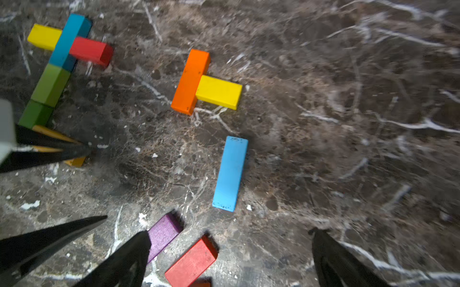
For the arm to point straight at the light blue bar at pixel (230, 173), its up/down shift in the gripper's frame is 3 cm down.
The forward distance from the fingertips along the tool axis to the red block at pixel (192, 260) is 5 cm.
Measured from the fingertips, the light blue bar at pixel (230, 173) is 11 cm away.
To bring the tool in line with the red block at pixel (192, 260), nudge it left.
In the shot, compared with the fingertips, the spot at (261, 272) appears lower.
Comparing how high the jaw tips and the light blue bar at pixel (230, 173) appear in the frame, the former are lower.
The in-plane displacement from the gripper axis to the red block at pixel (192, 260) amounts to 4 cm left and 11 cm down.
